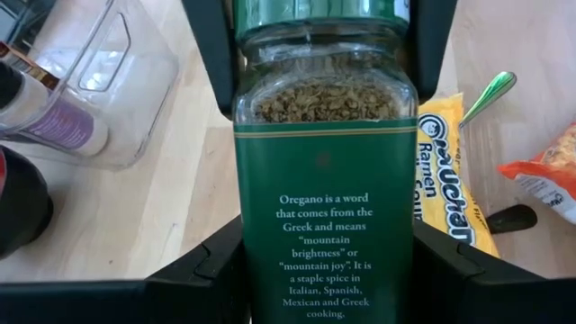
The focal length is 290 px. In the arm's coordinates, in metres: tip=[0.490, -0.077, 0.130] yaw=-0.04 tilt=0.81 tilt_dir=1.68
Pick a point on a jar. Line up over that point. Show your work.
Jar: at (327, 98)
Going straight down, the gripper lands at: (317, 215)
Error right in the picture: about 0.008 m
Error up in the picture: about 0.008 m
Picture right, in the arm's axes = (cos(yaw), sin(yaw)) = (cos(-0.04), sin(-0.04)) = (0.999, -0.040)
Picture up, in the arm's axes = (-sin(yaw), cos(yaw)) = (0.040, 0.999)
Move = error right * picture right + error up * picture up = 0.008 * (0.999, -0.040) + 0.008 * (0.040, 0.999) = (0.008, 0.008) m
Target = tip + move = (0.490, -0.077) + (0.008, 0.008) = (0.498, -0.069) m
Distance to move = sqrt(0.008^2 + 0.008^2) = 0.011 m
Lined up to begin with (within 0.02 m)? 0.011 < 0.02, so yes
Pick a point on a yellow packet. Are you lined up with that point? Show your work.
Yellow packet: at (446, 208)
Going straight down, the gripper lands at: (317, 215)
Error right in the picture: about 0.074 m
Error up in the picture: about 0.023 m
Picture right, in the arm's axes = (cos(yaw), sin(yaw)) = (cos(-0.04), sin(-0.04)) = (0.999, -0.040)
Picture up, in the arm's axes = (-sin(yaw), cos(yaw)) = (0.040, 0.999)
Move = error right * picture right + error up * picture up = 0.074 * (0.999, -0.040) + 0.023 * (0.040, 0.999) = (0.075, 0.020) m
Target = tip + move = (0.490, -0.077) + (0.075, 0.020) = (0.565, -0.057) m
Distance to move = sqrt(0.075^2 + 0.020^2) = 0.078 m
Lined up (within 0.02 m)? 0.078 >= 0.02, so no
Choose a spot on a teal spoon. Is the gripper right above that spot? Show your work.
Teal spoon: at (502, 82)
Going straight down, the gripper lands at: (317, 215)
Error right in the picture: about 0.148 m
Error up in the picture: about 0.131 m
Picture right, in the arm's axes = (cos(yaw), sin(yaw)) = (cos(-0.04), sin(-0.04)) = (0.999, -0.040)
Picture up, in the arm's axes = (-sin(yaw), cos(yaw)) = (0.040, 0.999)
Move = error right * picture right + error up * picture up = 0.148 * (0.999, -0.040) + 0.131 * (0.040, 0.999) = (0.153, 0.125) m
Target = tip + move = (0.490, -0.077) + (0.153, 0.125) = (0.643, 0.048) m
Distance to move = sqrt(0.153^2 + 0.125^2) = 0.198 m
Lined up (within 0.02 m)? 0.198 >= 0.02, so no
